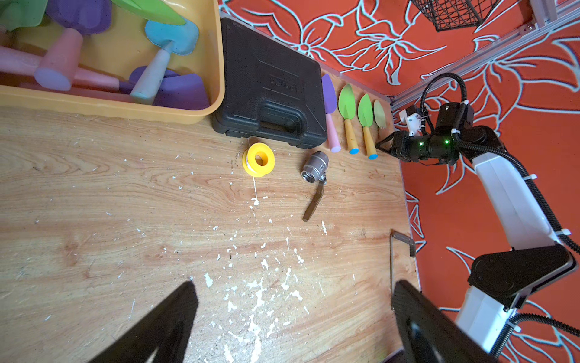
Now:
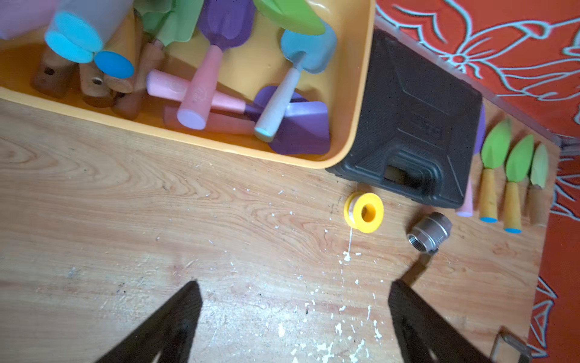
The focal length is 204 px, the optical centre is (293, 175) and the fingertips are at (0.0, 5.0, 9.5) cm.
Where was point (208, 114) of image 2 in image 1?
[73, 80]
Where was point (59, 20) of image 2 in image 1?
out of view
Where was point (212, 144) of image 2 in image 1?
[80, 100]
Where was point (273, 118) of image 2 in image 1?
[148, 85]
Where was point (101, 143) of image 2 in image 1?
out of view
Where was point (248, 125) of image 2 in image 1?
[124, 96]
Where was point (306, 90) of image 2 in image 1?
[179, 69]
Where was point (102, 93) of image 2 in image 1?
out of view
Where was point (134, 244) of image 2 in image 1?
[4, 234]
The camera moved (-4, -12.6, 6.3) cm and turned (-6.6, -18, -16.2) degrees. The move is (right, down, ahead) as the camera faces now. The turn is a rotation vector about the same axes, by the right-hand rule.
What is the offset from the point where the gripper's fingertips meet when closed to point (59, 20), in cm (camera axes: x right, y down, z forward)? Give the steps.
In image 1: out of view, so can't triangulate
Estimated depth ~ 13.6 cm
Right of the camera ~ -15.7 cm
Down from the camera ~ -9.7 cm
Offset = (right, down, depth) - fingertips = (-15.7, -9.7, 13.6) - (0.0, 5.0, 9.5) = (-15.7, -14.7, 4.1) cm
Between the fingers? no
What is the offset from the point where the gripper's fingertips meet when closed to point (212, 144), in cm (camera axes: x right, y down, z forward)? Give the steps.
In image 1: (80, 100)
Lens distortion: small
Without the rotation = (80, 100) rotated by (6.6, 18, 16.2) degrees = (201, 51)
Parallax in y = 51 - 144 = -93 px
Pixels from centre = 51 - 175 = -124 px
Depth = (focal length * move down - pixels from centre * move ahead) / parallax = (204 * (-12.6) - (-124) * 6.3) / (-93) = (-2570.4 - (-781.2)) / (-93) = -1789.2 / (-93) = 19.2 cm
Right of the camera = (x - centre x) * depth / focal length = (212 - 293) * 19.2 / 204 = -7.6 cm
Down from the camera = (y - centre y) * depth / focal length = (144 - 175) * 19.2 / 204 = -2.9 cm
Offset = (right, down, depth) - fingertips = (-7.6, -2.9, 19.2) - (0.0, 5.0, 9.5) = (-7.6, -7.9, 9.7) cm
Between the fingers? no
